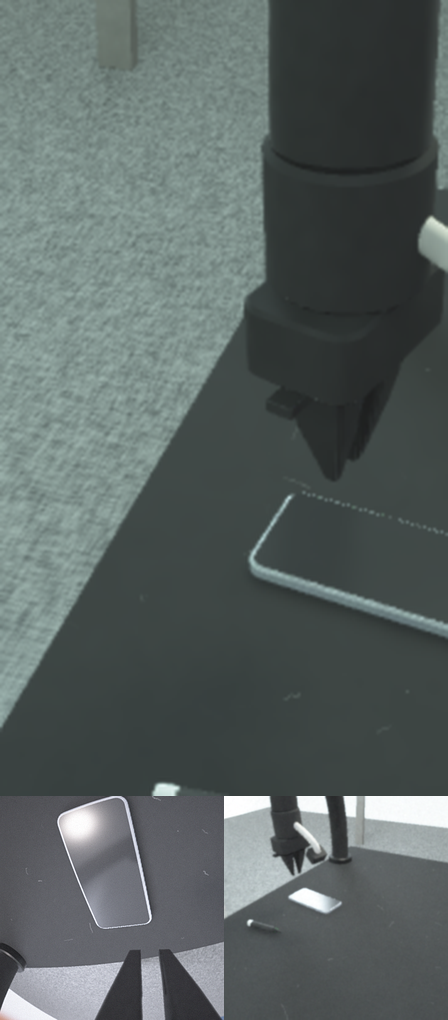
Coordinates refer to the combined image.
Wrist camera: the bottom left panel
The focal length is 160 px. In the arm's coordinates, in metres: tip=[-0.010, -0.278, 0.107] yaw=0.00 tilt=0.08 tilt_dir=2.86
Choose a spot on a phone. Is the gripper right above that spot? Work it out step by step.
Phone: at (107, 861)
Going straight down, the gripper lands at: (149, 883)
Error right in the picture ≈ -0.042 m
Error up in the picture ≈ 0.027 m
Picture right, in the arm's axes = (cos(yaw), sin(yaw)) = (cos(0.00), sin(0.00)) = (1.000, 0.000)
Picture up, in the arm's axes = (-sin(yaw), cos(yaw)) = (0.000, 1.000)
Move = error right · picture right + error up · picture up = -0.042 · (1.000, 0.000) + 0.027 · (0.000, 1.000) = (-0.042, 0.027) m
New position = tip + move = (-0.010, -0.278) + (-0.042, 0.027) = (-0.052, -0.251) m
Distance to move = √((-0.042)² + 0.027²) = 0.050 m
Lined up (within 0.02 m)? 0.050 ≥ 0.02, so no
